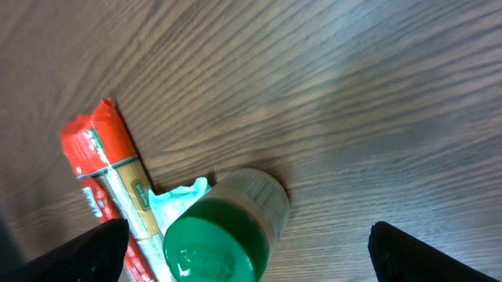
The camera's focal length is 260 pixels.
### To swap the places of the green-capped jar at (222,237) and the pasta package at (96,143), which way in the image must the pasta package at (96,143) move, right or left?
Right.

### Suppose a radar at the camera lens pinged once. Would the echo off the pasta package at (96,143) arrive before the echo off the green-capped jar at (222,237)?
No.

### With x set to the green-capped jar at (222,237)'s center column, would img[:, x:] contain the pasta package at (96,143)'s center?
No.

